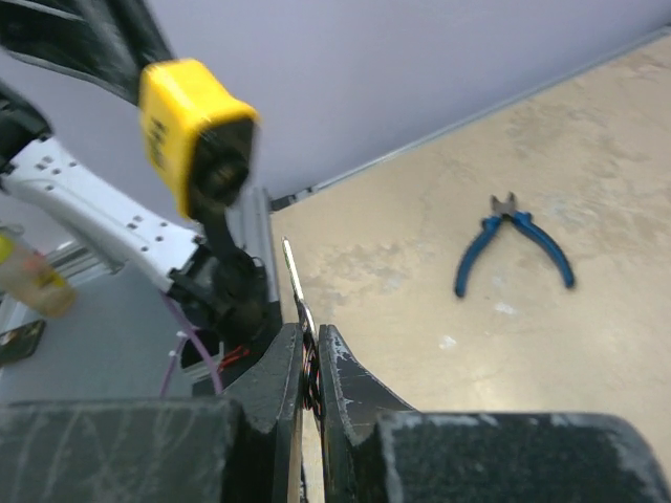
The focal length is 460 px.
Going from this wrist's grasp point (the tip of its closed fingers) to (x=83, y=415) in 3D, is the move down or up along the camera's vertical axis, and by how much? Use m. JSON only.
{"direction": "up", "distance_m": 0.016}

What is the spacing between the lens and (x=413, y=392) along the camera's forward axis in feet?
1.51

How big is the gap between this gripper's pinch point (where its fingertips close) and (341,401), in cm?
6.8

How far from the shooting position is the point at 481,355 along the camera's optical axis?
0.46 metres

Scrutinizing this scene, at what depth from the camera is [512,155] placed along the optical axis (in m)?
0.63

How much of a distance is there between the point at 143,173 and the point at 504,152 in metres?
0.55

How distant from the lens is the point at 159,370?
0.60m

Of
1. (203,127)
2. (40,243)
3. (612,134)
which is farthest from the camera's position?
(40,243)

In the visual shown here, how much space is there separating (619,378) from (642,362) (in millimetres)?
25

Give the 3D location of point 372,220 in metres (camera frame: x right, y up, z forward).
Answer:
(0.052, 0.043, 0.648)

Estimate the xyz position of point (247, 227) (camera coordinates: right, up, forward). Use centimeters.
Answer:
(-14.3, 3.8, 74.0)

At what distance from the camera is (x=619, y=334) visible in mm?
424

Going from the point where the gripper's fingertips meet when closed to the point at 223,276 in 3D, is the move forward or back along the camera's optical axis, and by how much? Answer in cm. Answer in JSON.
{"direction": "forward", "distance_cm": 34.4}

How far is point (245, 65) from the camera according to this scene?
25.60 inches

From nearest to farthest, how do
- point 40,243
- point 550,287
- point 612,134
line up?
point 550,287, point 612,134, point 40,243

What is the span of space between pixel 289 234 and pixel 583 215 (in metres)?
0.39

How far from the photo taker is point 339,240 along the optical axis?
25.47 inches

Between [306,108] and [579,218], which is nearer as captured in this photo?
[579,218]

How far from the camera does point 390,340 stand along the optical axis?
51.1cm

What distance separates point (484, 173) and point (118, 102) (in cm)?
52.5

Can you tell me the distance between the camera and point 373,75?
696 mm

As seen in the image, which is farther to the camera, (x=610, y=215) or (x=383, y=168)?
(x=383, y=168)

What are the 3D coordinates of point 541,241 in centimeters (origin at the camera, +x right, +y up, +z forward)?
(22.5, 1.1, 50.6)

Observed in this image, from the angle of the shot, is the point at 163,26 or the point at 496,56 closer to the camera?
the point at 163,26

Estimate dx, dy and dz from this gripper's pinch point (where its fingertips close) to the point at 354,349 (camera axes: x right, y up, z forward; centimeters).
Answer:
(2.9, -8.4, 37.3)

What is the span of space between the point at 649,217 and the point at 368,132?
0.42 meters

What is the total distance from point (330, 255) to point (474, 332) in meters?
0.23
